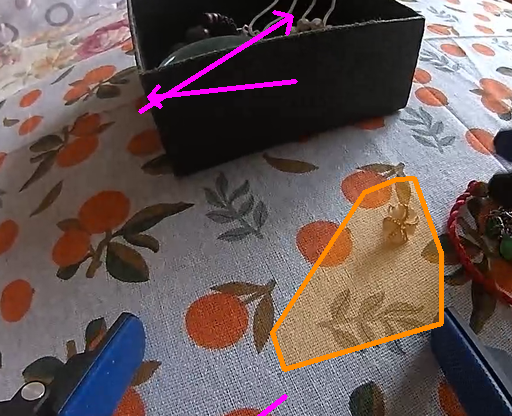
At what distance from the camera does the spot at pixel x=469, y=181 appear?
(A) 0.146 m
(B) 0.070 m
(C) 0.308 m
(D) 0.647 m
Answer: (A)
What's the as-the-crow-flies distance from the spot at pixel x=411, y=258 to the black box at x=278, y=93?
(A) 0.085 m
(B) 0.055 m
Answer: (A)
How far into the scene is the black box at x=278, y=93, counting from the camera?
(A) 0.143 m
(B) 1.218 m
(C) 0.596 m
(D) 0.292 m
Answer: (A)
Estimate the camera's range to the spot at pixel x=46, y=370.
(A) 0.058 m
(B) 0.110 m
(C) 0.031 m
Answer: (B)
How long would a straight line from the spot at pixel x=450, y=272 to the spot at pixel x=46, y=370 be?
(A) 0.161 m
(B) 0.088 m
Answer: (A)
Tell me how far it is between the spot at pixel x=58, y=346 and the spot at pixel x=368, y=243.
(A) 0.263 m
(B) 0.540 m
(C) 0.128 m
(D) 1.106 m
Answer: (C)
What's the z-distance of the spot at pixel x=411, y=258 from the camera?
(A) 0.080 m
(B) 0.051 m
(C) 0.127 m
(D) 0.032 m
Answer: (C)
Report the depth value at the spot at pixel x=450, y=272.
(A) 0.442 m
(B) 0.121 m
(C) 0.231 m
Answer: (B)
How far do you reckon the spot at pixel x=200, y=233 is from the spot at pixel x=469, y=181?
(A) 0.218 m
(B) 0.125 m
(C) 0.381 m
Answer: (B)
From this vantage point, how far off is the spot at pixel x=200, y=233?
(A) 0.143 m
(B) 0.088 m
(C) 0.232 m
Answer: (A)
